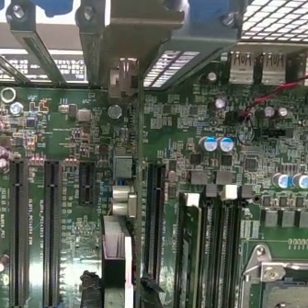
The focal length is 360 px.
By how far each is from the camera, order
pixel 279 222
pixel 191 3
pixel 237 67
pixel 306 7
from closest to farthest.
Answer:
pixel 191 3
pixel 306 7
pixel 237 67
pixel 279 222

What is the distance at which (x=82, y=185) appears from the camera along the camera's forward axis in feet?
0.691

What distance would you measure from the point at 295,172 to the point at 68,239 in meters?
0.144

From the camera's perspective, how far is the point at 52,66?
0.158 metres

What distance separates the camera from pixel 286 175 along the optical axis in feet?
0.749

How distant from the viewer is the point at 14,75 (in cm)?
17.8

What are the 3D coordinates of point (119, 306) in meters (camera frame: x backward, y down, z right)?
(-0.126, 0.055, -0.012)

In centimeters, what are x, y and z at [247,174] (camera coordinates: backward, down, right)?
(-22.9, 1.3, 5.5)

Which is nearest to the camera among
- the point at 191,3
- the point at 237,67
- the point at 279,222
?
the point at 191,3

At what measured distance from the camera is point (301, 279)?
0.768ft

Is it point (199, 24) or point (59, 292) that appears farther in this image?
point (59, 292)

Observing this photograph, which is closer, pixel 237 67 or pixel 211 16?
pixel 211 16

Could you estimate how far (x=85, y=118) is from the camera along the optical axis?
213 millimetres

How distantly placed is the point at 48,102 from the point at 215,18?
0.129 metres

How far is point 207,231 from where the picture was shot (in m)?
0.225

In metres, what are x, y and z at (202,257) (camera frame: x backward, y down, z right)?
(-0.225, 0.063, 0.029)

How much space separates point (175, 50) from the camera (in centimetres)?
12.5

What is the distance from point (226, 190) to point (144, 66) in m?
0.093

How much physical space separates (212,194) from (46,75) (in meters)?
0.110

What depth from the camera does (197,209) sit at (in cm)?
20.5

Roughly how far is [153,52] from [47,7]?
0.044 metres

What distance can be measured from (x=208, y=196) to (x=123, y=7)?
12.8cm
